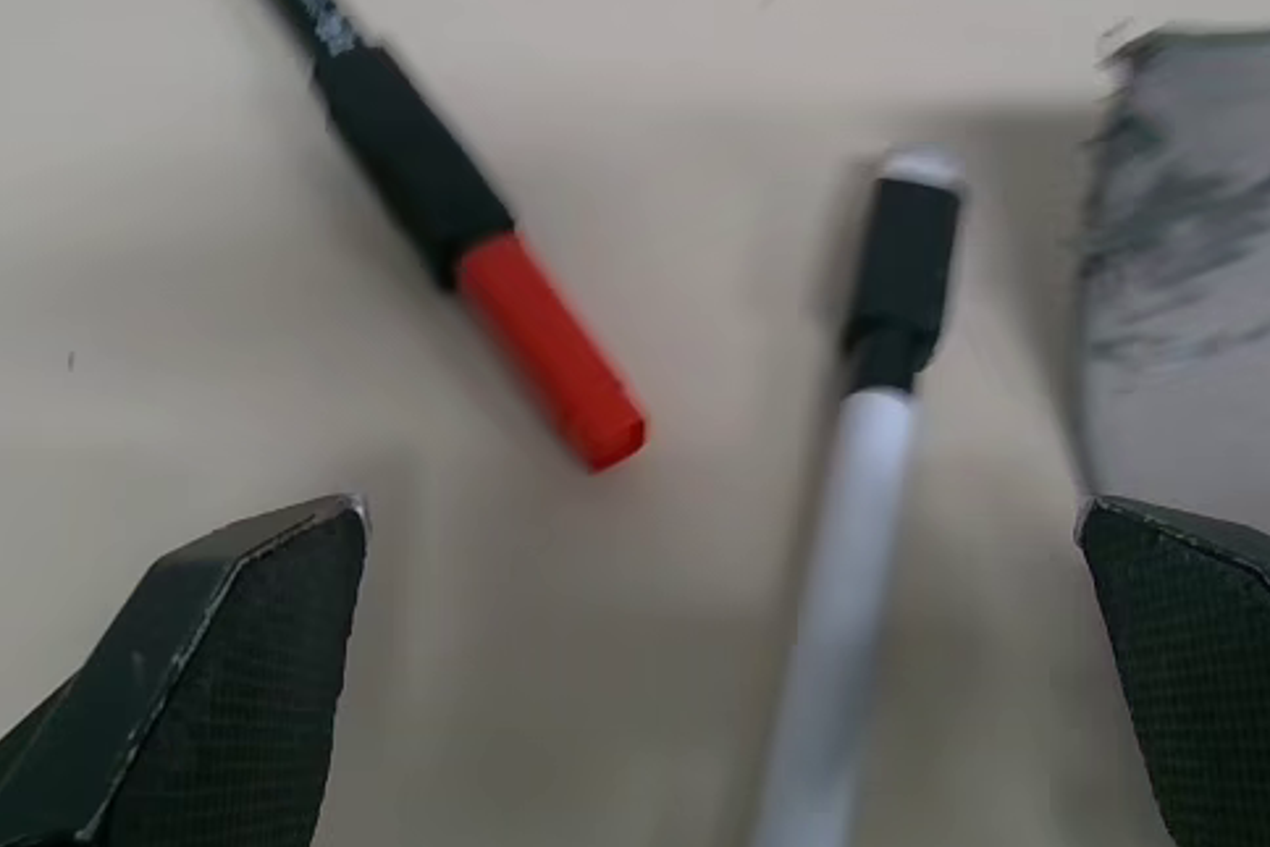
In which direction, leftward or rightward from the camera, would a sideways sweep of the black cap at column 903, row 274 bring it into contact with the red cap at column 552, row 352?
leftward
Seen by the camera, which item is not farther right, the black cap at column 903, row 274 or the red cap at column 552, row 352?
the red cap
